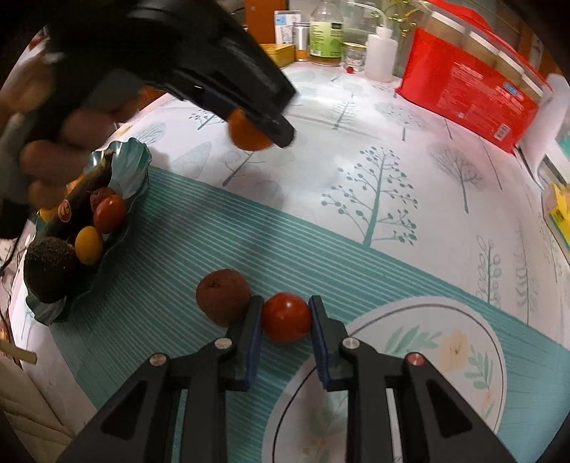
The depth of the teal wavy bowl @ (133, 167) exceeds that of the spot at (379, 299) by 5.2 centimetres.
The depth of the spot at (317, 125) exceeds that of the brown round fruit @ (223, 295) by 11.9 centimetres.
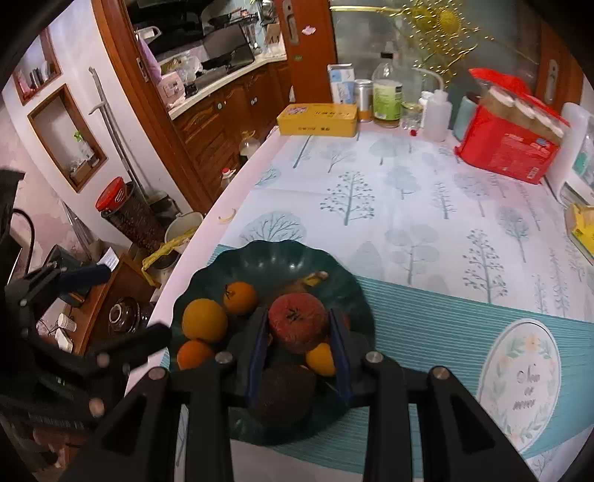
The depth of the spot at (162, 231) exceeds that of the dark green wavy plate @ (259, 255) by 88.0 centimetres.
The depth of the spot at (309, 395) exceeds that of the red apple @ (299, 322) by 6.4 centimetres.
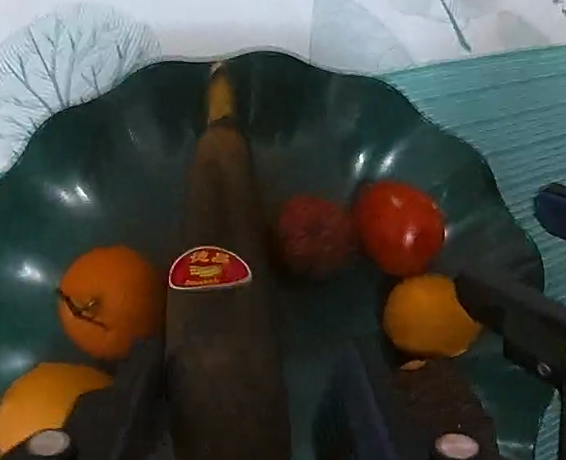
The depth of the wrinkled dark red fruit @ (315, 235) exceeds that of the blackened banana @ (224, 389) by 7.2 centimetres.
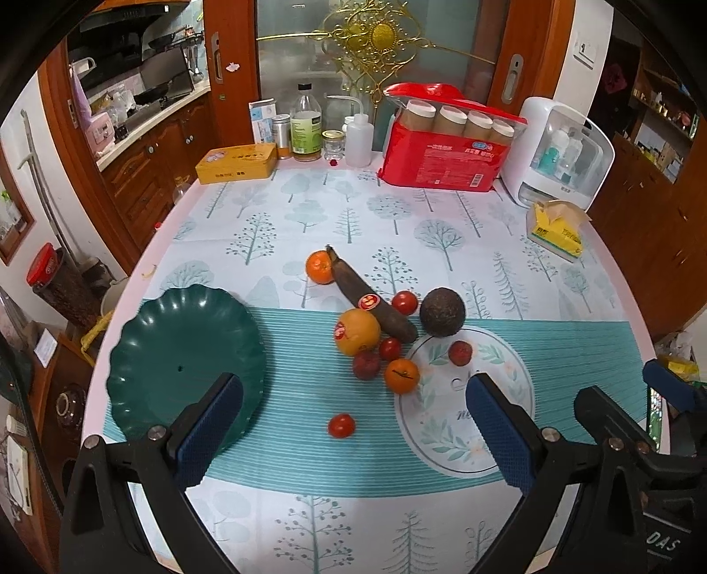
The depth of the white storage box @ (561, 154) exceeds that of the empty dark green scalloped plate @ (176, 366) by 17.8 centimetres.
